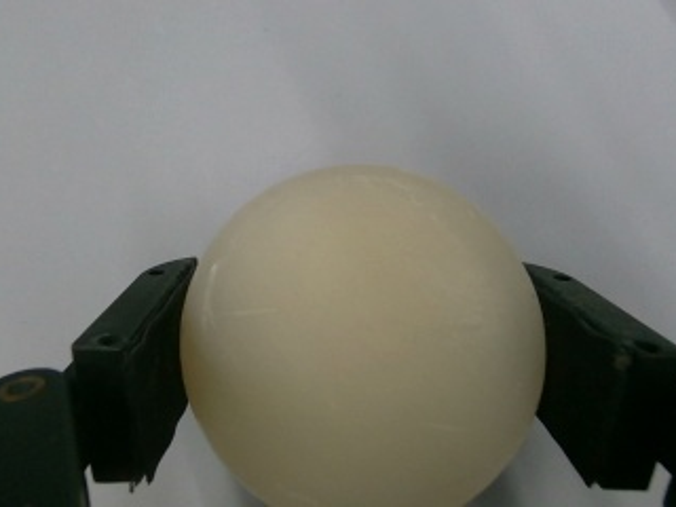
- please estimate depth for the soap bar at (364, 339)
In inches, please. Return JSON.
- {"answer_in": 2.6}
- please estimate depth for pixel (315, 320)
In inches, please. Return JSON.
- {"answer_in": 2.7}
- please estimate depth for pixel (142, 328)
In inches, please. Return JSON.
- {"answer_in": 2.6}
